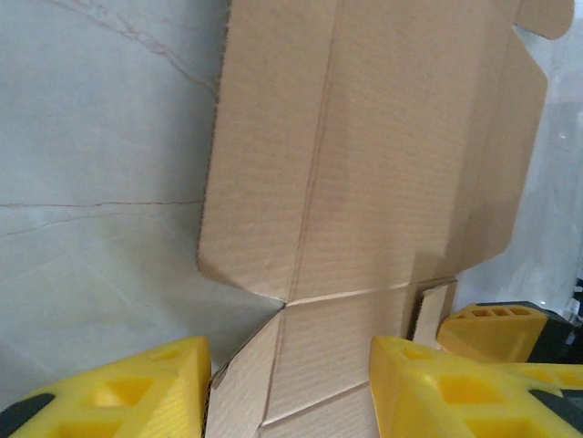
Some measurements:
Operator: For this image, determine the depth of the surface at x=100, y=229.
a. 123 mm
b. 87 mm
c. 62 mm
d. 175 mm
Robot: b
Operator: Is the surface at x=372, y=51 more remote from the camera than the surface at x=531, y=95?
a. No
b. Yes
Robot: a
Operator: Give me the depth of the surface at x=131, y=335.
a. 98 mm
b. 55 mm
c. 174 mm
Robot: a
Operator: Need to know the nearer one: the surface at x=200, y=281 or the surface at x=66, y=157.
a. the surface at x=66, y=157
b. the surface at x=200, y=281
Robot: a
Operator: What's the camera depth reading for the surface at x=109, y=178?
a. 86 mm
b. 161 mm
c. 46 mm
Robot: a
